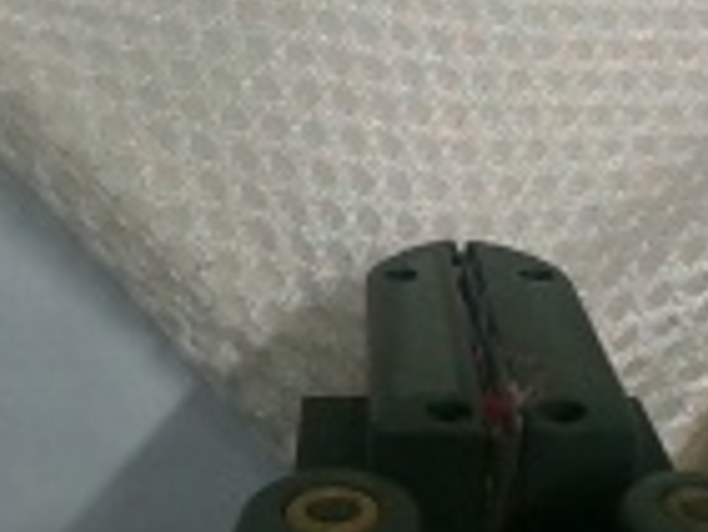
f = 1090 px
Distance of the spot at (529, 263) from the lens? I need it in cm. about 9.6cm
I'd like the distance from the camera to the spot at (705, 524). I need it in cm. about 7.0cm
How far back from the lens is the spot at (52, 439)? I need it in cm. about 10.4cm
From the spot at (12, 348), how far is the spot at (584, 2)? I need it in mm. about 75mm
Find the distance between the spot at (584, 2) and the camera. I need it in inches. about 5.0in
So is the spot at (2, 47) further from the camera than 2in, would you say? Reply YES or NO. YES
